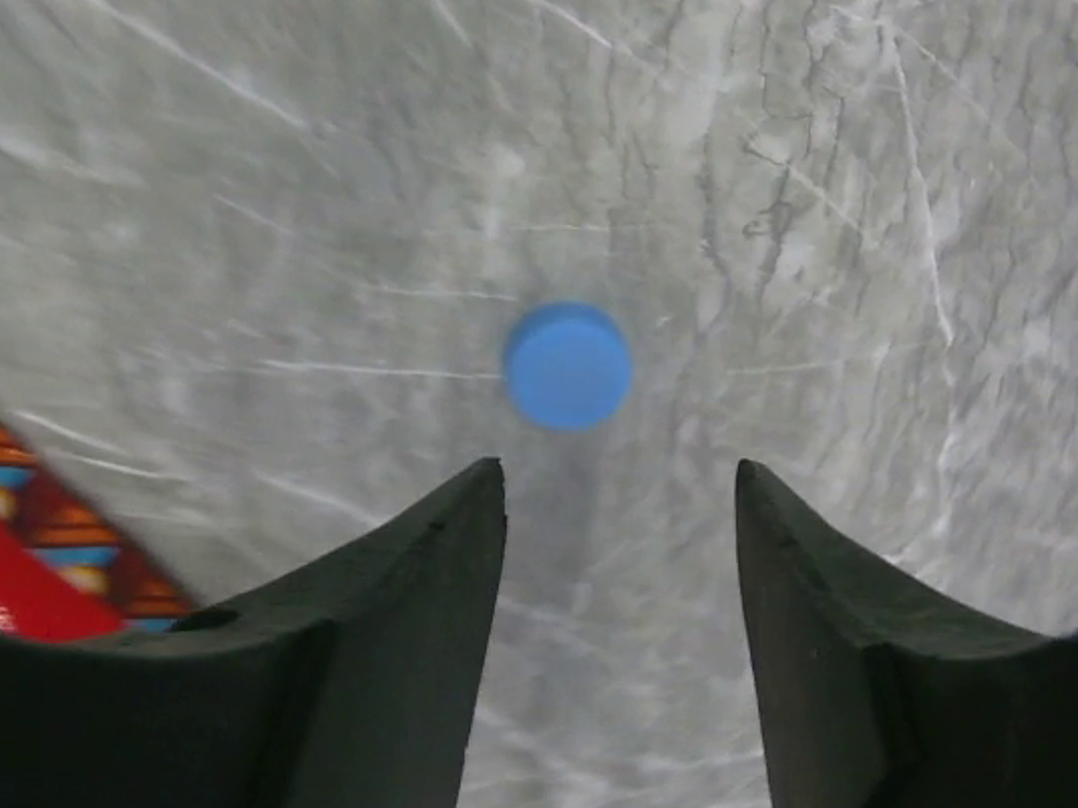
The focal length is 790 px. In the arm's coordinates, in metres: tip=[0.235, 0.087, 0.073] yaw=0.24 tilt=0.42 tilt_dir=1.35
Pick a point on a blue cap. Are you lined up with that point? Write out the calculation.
Blue cap: pixel (570, 366)
Spot straight below the gripper: (579, 345)
Error right in the picture ≈ -0.002 m
Error up in the picture ≈ -0.006 m
Picture right, in the arm's axes = (cos(yaw), sin(yaw)) = (cos(0.24), sin(0.24)) = (0.971, 0.238)
Picture up, in the arm's axes = (-sin(yaw), cos(yaw)) = (-0.238, 0.971)
Move = error right × picture right + error up × picture up = -0.002 × (0.971, 0.238) + (-0.006) × (-0.238, 0.971) = (-0.001, -0.006) m
New position = tip + move = (0.235, 0.087) + (-0.001, -0.006) = (0.234, 0.081) m
Distance to move = √((-0.001)² + (-0.006)²) = 0.006 m
Lined up (within 0.02 m)? 0.006 < 0.02, so yes
